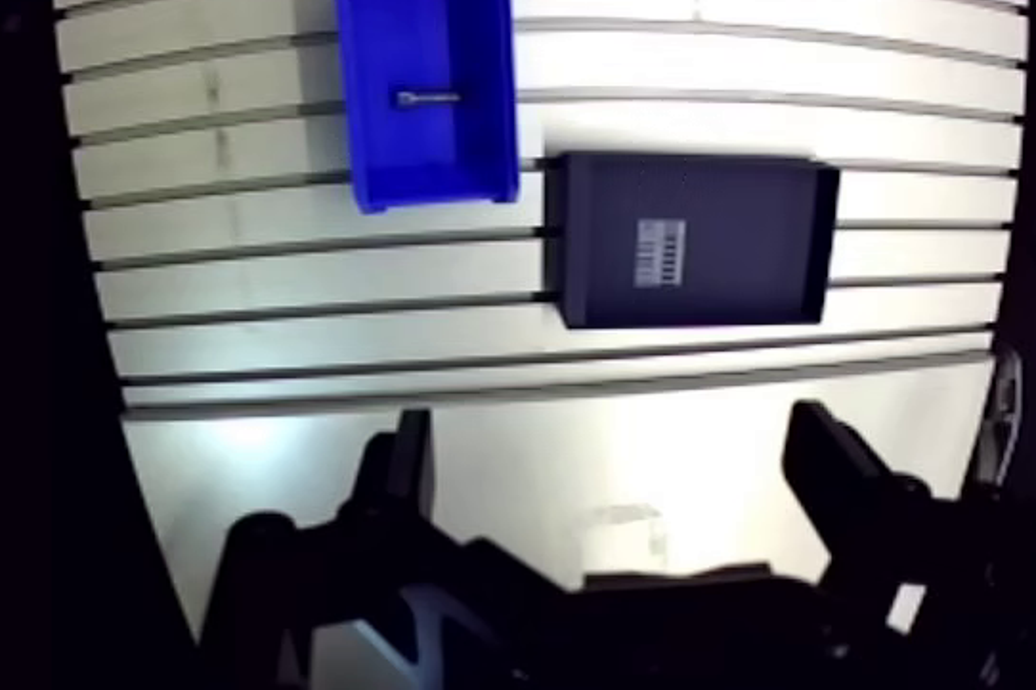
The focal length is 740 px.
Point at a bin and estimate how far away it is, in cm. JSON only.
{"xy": [431, 171], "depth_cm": 49.6}
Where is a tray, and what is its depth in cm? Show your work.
Pixel: (759, 239)
Edge pixels: (689, 325), (693, 154)
Apparent span = √((693 − 689)² + (325 − 154)²) = 171 px
Actual span ≈ 12.9 cm
Depth = focal length × actual span ÷ apparent span = 740 × 12.9 ÷ 171 = 55.8 cm
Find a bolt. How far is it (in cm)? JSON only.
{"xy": [429, 98], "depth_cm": 47.5}
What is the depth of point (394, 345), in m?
0.556
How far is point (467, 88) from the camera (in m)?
0.477
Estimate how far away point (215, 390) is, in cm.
56.4
